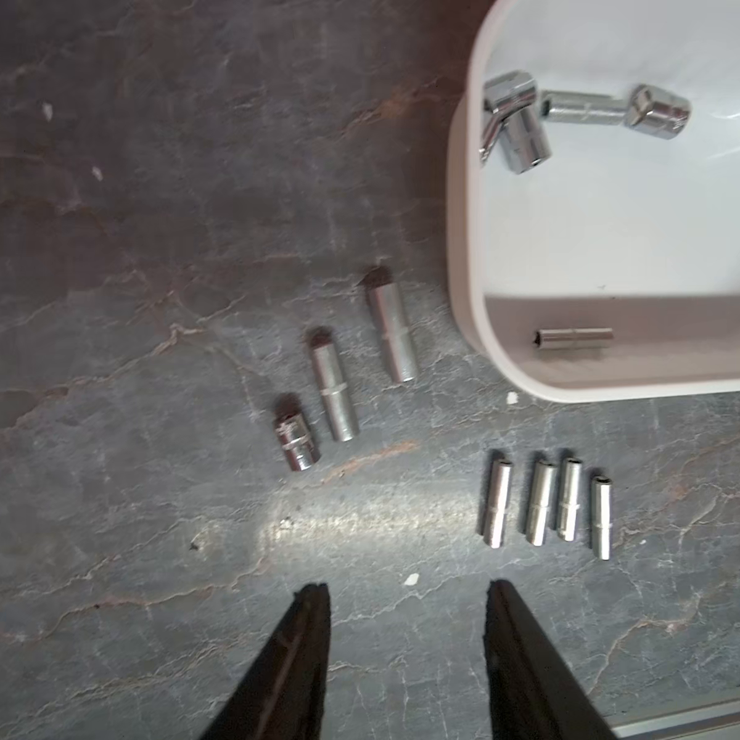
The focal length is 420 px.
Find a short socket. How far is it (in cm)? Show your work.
Pixel: (293, 433)
Edge pixels: (286, 415), (307, 468)
Span in the image = √((307 - 286)² + (468 - 415)²) = 57 px
Actual span ≈ 2.7 cm
Distance from the camera = focal length × actual span / span in the image = 420 × 2.7 / 57 = 19.9 cm
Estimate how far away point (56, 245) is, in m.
0.188
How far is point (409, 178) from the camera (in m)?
0.219
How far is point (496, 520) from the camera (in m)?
0.241
